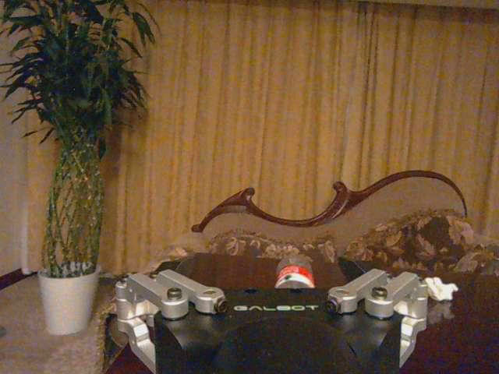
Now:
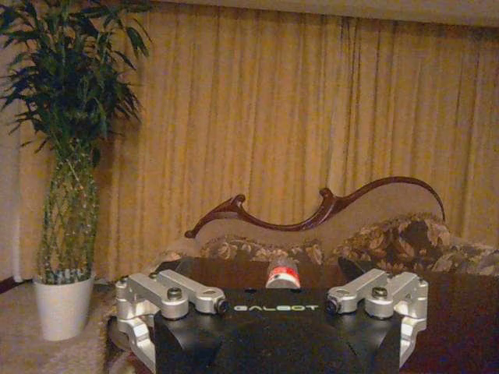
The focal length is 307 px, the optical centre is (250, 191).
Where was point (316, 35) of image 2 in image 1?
[331, 21]
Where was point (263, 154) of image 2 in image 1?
[274, 147]
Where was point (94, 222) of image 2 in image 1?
[100, 215]
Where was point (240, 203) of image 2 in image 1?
[249, 197]
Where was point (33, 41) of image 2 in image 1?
[38, 27]
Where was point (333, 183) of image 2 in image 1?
[347, 177]
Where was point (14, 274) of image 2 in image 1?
[22, 266]
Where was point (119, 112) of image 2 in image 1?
[125, 102]
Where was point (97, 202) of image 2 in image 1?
[102, 194]
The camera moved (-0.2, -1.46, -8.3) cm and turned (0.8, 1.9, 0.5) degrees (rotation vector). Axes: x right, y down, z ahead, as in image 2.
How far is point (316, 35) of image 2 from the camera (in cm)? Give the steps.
Same point in image 1: (331, 21)
Lens distortion: small
Without the rotation = (331, 21) rotated by (-0.8, -1.9, -0.5) degrees = (318, 27)
Shift in y = 27 - 35 = -8 px, too small to triangulate
Depth by eye ≈ 242.3 cm
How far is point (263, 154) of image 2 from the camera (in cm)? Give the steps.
Same point in image 1: (274, 147)
Lens distortion: small
Without the rotation = (274, 147) rotated by (-0.8, -1.9, -0.5) degrees = (263, 151)
Shift in y = 151 - 154 = -3 px, too small to triangulate
Depth by eye ≈ 247.1 cm
